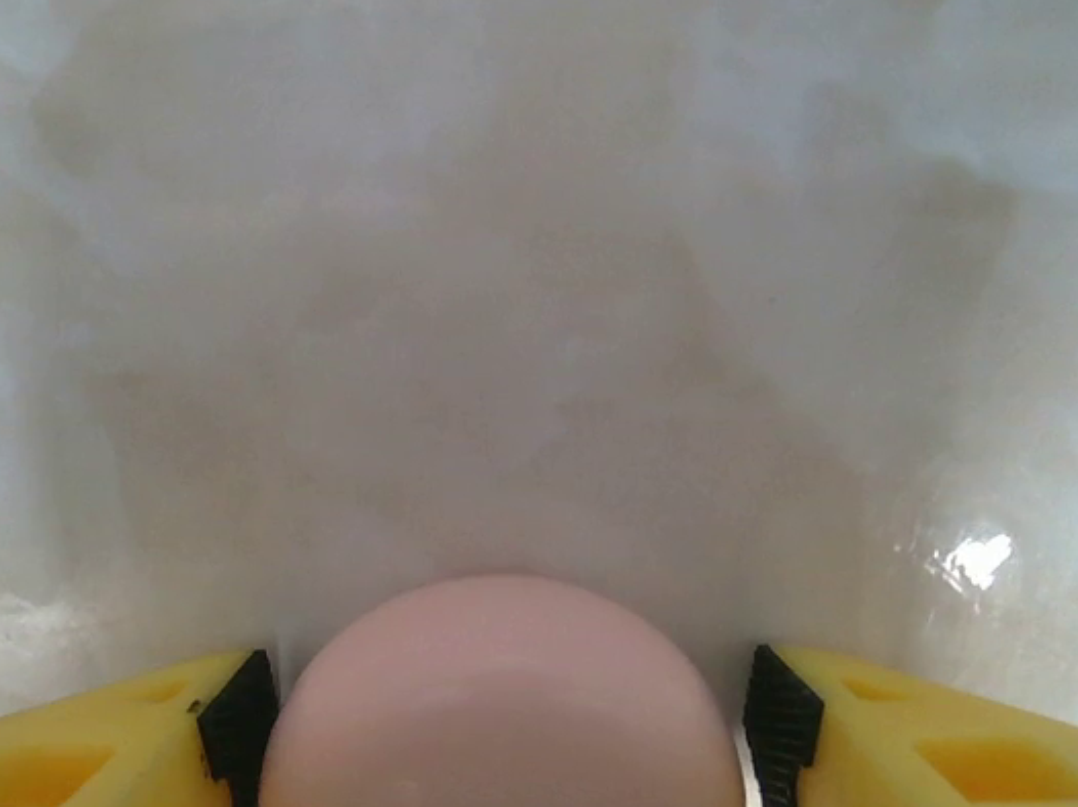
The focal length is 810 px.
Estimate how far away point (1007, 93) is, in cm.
7.5
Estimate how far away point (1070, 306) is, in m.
0.080
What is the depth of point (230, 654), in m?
0.087
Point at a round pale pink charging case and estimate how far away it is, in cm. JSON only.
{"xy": [501, 719], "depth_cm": 7.5}
